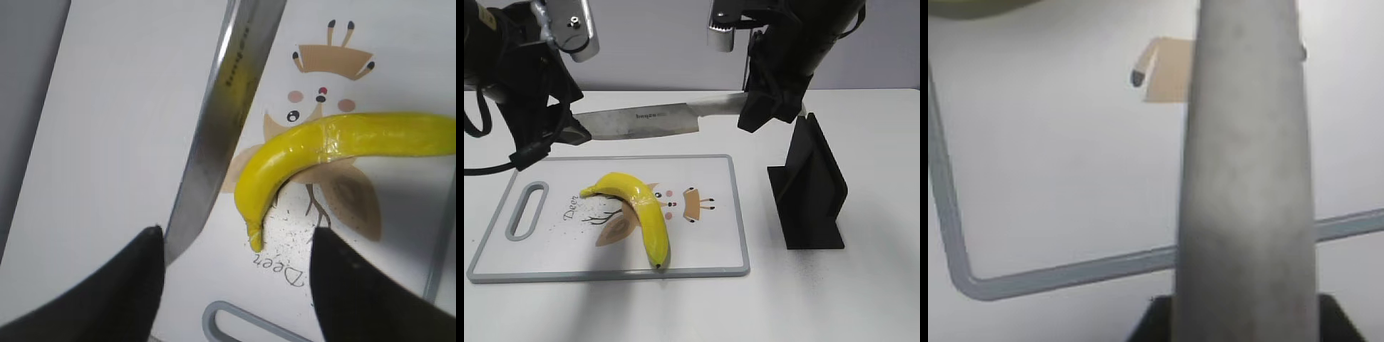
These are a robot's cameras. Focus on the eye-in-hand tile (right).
| depth to the handle at <1243, 169> | 8.9 cm |
| point <1081, 42> depth value | 28.9 cm |
| the handle at <1243, 169> ↔ point <1060, 186> distance | 20.8 cm |
| sensor-to-point <1060, 186> distance | 29.2 cm |
| which nearer point <1282, 64> or point <1106, 6> | Point <1282, 64> |
| point <1000, 173> to point <981, 14> straight line | 6.0 cm |
| point <1076, 239> range from camera | 29.3 cm |
